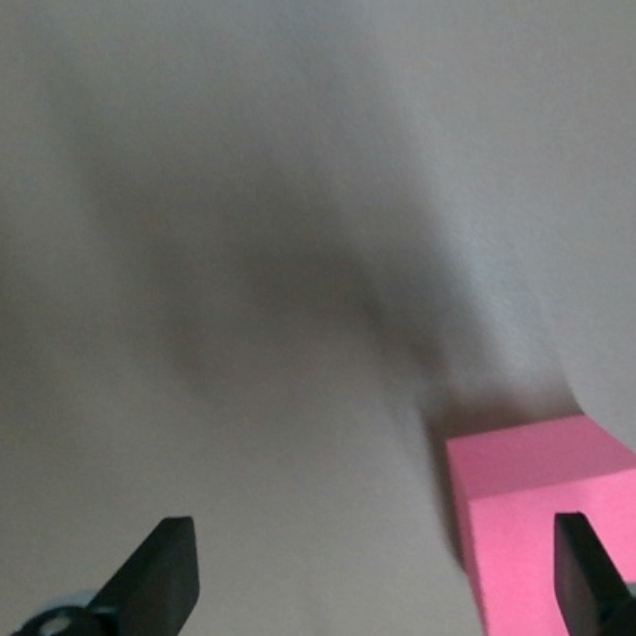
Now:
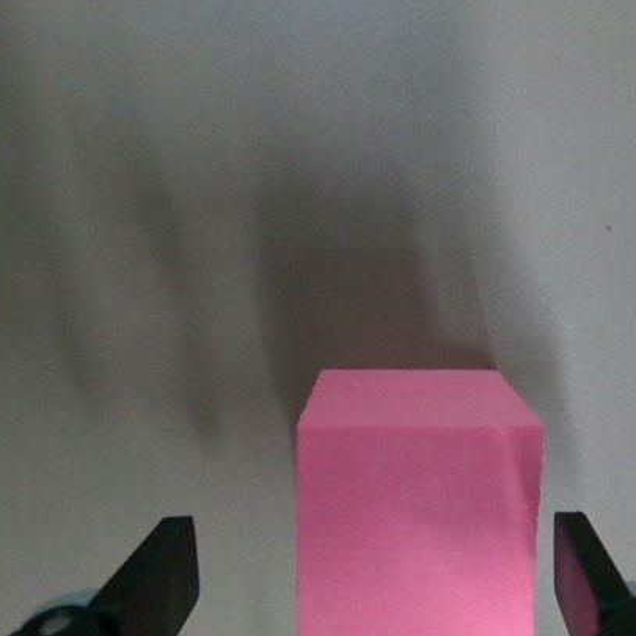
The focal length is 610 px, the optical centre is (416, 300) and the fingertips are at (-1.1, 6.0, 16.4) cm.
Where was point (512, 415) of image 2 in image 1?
[620, 459]
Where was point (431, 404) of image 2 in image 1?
[553, 461]
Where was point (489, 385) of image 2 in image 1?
[587, 432]
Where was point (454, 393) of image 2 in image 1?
[564, 446]
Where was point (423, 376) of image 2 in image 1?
[530, 432]
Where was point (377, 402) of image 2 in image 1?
[512, 467]
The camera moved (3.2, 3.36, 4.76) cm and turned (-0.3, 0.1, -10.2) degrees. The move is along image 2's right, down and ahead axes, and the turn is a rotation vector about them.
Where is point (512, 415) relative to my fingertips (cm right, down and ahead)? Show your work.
Match in image 1: (620, 459)
Lens distortion: small
Corrected for the turn = (620, 459) rotated by (0.3, -0.1, 10.2) degrees = (587, 489)
Disparity in x = 587 - 512 = 75 px
Pixels from centre = 587 - 416 = 171 px
Depth = (focal length * move right - pixels from centre * move ahead) / disparity = (610 * 3.2 - 171 * 4.76) / 75 = (1952 - 813.96) / 75 = 1138.04 / 75 = 15.2 cm
Right of the camera = (x - centre x) * depth / focal length = (512 - 416) * 15.2 / 610 = 2.4 cm
Down from the camera = (y - centre y) * depth / focal length = (415 - 300) * 15.2 / 610 = 2.9 cm
Offset = (right, down, depth) - fingertips = (2.4, 2.9, 15.2) - (-1.1, 6.0, 16.4) = (3.5, -3.1, -1.2) cm
Would the fingertips close on that exact spot? no
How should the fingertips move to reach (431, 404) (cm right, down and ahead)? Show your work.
Match in image 1: (553, 461)
Lens distortion: small
Corrected for the turn = (553, 461) rotated by (0.3, -0.1, 10.2) degrees = (521, 479)
Disparity in x = 521 - 431 = 90 px
Pixels from centre = 521 - 416 = 105 px
Depth = (focal length * move right - pixels from centre * move ahead) / disparity = (610 * 3.2 - 105 * 4.76) / 90 = (1952 - 499.8) / 90 = 1452.2 / 90 = 16.1 cm
Right of the camera = (x - centre x) * depth / focal length = (431 - 416) * 16.1 / 610 = 0.4 cm
Down from the camera = (y - centre y) * depth / focal length = (404 - 300) * 16.1 / 610 = 2.7 cm
Offset = (right, down, depth) - fingertips = (0.4, 2.7, 16.1) - (-1.1, 6.0, 16.4) = (1.5, -3.3, -0.3) cm
Would the fingertips close on that exact spot? no
